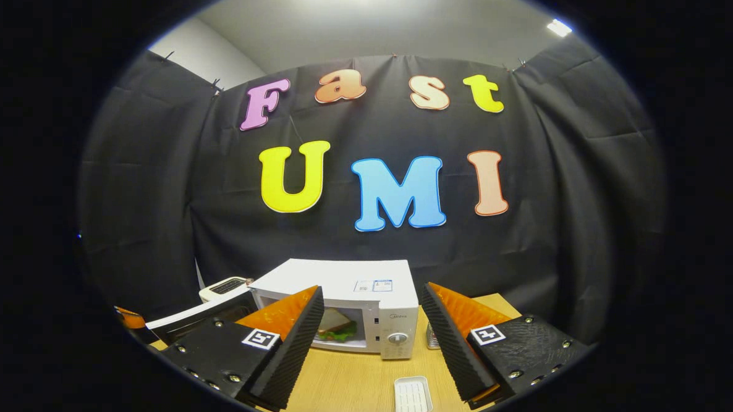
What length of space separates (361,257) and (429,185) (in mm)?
403

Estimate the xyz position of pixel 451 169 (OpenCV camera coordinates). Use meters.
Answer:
(0.334, -0.162, 0.715)

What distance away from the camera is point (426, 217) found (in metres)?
0.719

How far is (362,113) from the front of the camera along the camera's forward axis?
2.368 ft

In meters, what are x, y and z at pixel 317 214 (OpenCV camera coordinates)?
(-0.185, 0.034, 0.728)

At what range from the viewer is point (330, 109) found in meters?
0.721

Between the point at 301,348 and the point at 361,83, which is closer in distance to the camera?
the point at 301,348

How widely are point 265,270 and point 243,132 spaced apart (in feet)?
2.353

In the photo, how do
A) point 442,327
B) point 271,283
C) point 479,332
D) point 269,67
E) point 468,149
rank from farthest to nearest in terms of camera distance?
point 269,67, point 468,149, point 271,283, point 442,327, point 479,332

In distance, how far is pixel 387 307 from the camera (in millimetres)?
329

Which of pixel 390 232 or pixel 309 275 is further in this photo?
pixel 390 232

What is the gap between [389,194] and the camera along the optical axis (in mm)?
725

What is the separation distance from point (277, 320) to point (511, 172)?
0.927m

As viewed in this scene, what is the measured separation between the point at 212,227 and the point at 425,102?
1141 millimetres

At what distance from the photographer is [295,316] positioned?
0.100m

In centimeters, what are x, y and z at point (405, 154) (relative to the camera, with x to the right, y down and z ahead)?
(14.7, -22.2, 72.1)

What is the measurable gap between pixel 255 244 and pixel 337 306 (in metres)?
0.551

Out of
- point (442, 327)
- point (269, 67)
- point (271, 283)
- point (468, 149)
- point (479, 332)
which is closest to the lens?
point (479, 332)

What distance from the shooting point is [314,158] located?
0.714 meters

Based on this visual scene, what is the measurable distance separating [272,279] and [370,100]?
81.0cm

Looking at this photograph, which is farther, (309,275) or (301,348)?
(309,275)

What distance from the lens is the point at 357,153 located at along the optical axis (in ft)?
2.385

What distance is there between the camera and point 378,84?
72.1cm
